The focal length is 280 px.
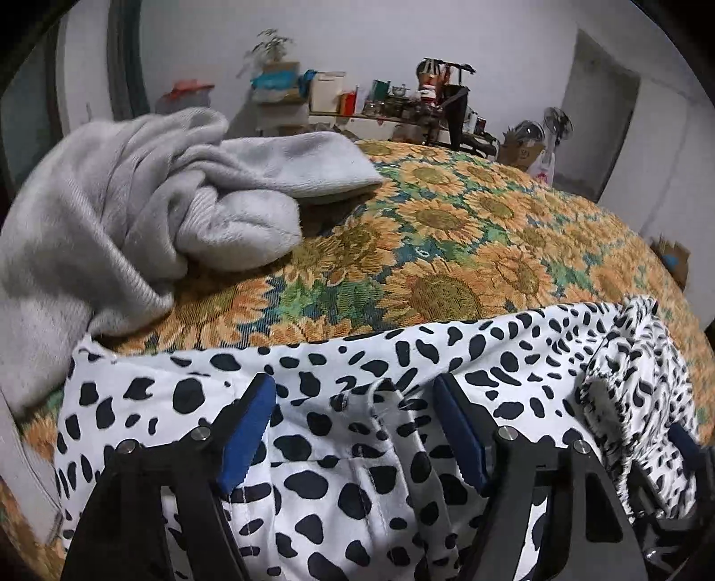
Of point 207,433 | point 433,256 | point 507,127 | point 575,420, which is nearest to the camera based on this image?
point 207,433

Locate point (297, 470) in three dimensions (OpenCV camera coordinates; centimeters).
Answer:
(-2.3, 6.8, 9.6)

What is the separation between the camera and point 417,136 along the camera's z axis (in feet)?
5.83

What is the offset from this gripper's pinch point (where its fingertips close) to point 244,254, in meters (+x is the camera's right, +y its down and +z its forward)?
(-0.067, -0.064, 0.026)

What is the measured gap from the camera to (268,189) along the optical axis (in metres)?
0.17

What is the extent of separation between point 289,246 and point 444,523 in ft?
0.58

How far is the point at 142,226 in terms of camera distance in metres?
0.12

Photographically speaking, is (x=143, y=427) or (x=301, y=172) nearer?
(x=143, y=427)

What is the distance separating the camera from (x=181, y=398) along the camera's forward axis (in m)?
0.10

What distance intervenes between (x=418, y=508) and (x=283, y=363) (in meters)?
0.09

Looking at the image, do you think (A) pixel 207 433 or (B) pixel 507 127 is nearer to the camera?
(A) pixel 207 433

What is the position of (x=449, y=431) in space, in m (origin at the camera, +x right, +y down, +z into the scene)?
(0.035, 0.048, 0.091)

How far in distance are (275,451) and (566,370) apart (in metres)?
0.17

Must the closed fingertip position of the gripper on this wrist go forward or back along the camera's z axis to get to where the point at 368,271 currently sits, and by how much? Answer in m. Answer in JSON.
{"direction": "forward", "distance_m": 0.045}

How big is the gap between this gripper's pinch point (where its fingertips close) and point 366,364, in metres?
0.01

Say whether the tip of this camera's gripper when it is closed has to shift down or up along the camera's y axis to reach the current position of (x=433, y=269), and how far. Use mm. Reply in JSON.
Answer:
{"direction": "up", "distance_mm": 58}

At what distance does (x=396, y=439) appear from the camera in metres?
0.10

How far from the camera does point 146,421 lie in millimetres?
89

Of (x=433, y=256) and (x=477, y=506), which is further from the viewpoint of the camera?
(x=433, y=256)

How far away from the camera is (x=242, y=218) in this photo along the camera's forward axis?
153 millimetres

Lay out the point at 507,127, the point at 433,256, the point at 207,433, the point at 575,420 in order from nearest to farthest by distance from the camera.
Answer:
the point at 207,433 → the point at 575,420 → the point at 433,256 → the point at 507,127

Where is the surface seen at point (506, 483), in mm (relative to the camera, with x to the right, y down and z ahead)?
(39, 47, 52)

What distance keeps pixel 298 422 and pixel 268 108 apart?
2.11m

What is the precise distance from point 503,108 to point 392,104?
1212mm

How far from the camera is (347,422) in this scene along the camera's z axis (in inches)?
4.20

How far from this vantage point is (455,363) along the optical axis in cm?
12.4

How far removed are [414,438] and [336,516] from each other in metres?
0.04
